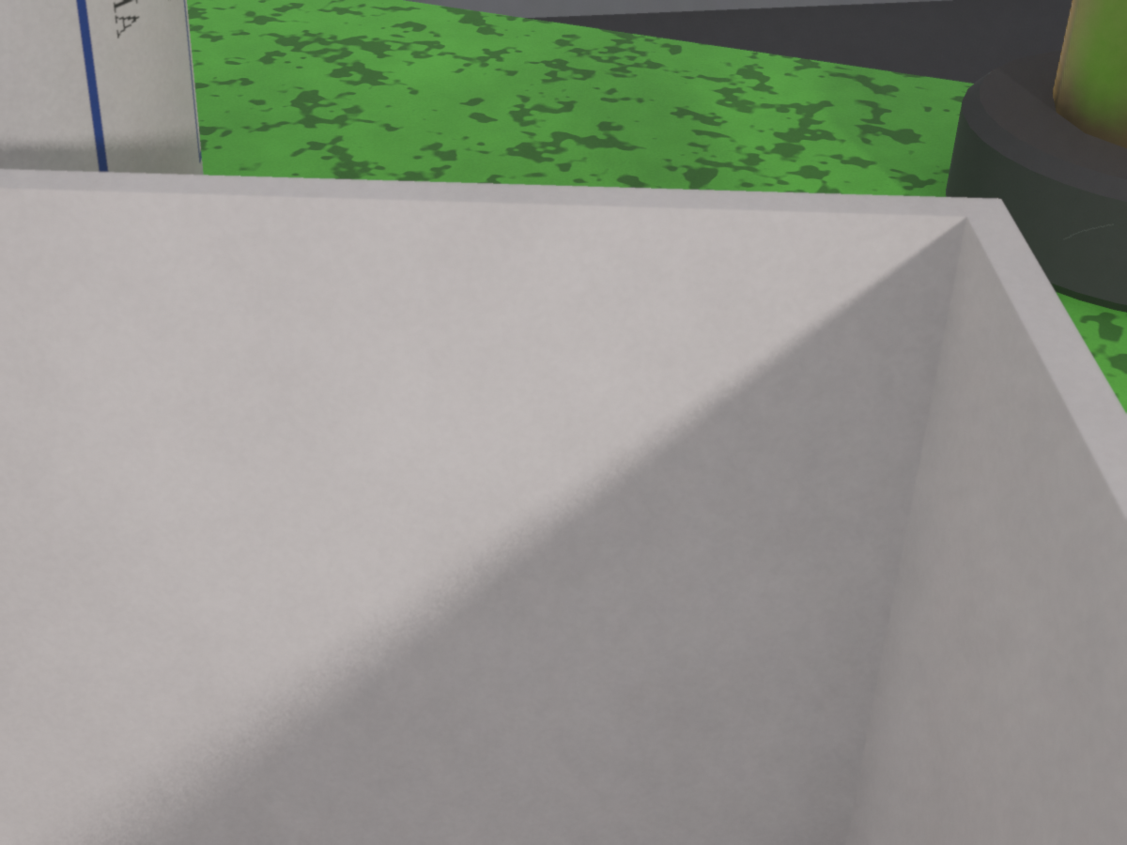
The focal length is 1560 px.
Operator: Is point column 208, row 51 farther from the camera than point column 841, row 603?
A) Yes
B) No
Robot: A) Yes
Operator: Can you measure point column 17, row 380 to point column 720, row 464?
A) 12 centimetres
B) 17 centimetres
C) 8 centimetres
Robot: C) 8 centimetres
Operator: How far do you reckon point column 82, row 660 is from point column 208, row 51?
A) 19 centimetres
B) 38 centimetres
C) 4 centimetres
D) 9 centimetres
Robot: B) 38 centimetres
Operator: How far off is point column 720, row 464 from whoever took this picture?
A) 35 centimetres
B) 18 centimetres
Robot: B) 18 centimetres
